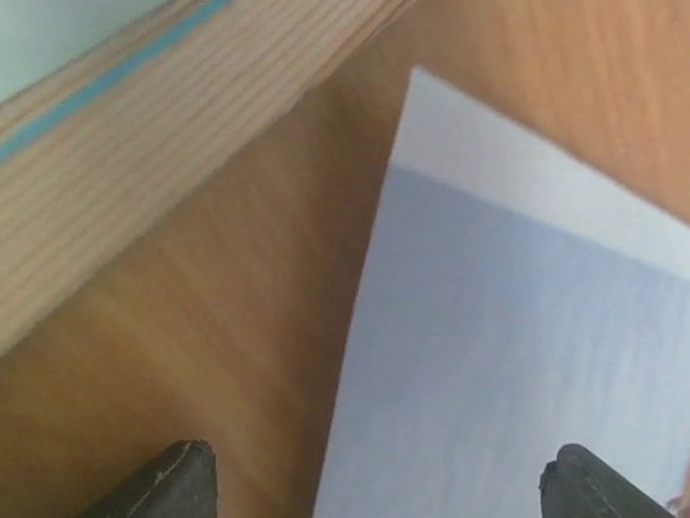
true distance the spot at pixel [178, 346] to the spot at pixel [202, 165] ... 0.032 metres
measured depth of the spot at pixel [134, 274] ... 0.088 metres
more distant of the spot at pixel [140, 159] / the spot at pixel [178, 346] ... The spot at pixel [178, 346]
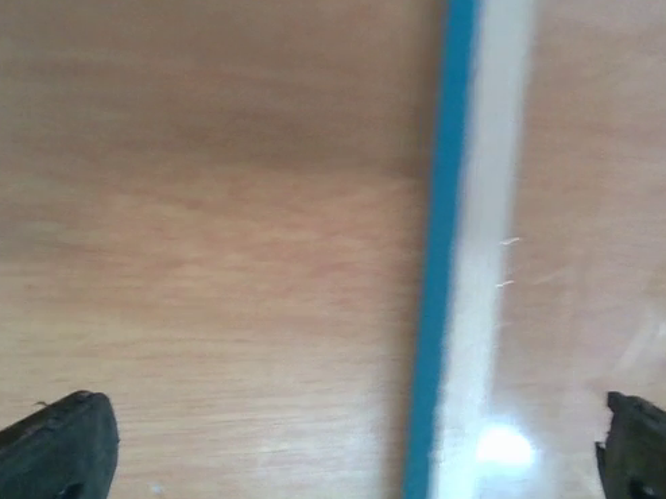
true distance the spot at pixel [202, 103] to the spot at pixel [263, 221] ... 0.034 metres
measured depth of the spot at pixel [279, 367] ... 0.152 metres
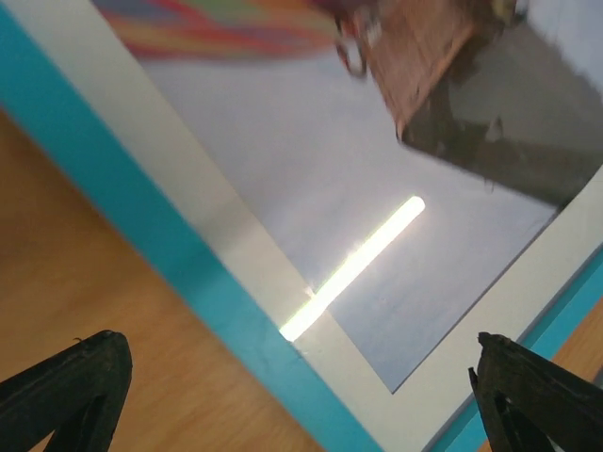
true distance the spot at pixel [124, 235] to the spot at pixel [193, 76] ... 0.067 metres
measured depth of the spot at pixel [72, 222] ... 0.135 metres
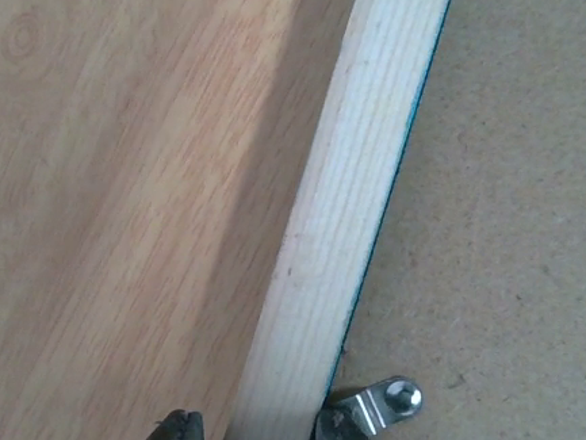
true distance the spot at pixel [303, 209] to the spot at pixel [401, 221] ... 0.021 metres
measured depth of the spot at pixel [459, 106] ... 0.099 metres
